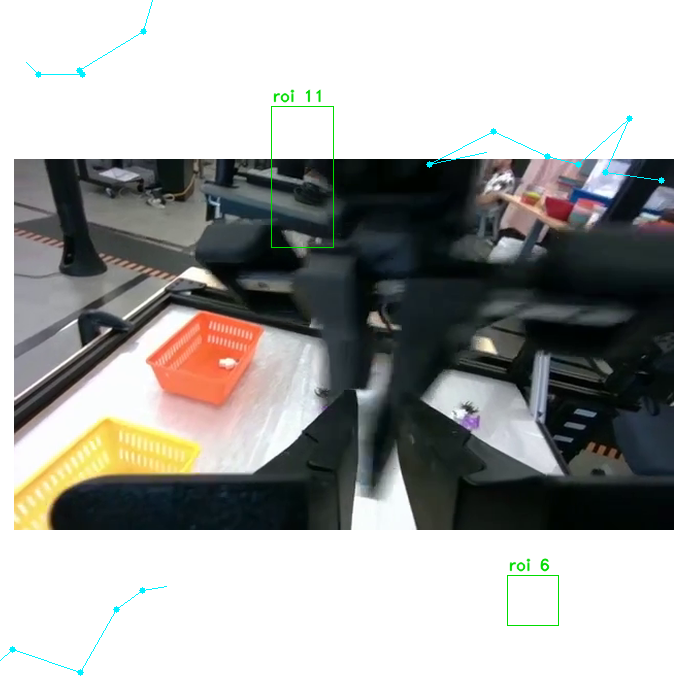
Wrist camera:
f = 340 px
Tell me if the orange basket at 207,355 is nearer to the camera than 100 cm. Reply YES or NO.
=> YES
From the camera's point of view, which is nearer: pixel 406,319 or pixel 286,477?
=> pixel 286,477
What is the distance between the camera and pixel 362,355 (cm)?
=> roughly 13.4 cm
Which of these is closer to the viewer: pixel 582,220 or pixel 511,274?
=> pixel 511,274
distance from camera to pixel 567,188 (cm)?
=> roughly 254.8 cm
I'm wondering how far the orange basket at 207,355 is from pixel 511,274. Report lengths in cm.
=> roughly 51.4 cm
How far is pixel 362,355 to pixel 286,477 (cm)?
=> roughly 9.9 cm
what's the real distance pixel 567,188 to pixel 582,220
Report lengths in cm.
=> roughly 67.3 cm
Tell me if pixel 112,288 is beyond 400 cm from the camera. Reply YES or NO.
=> NO
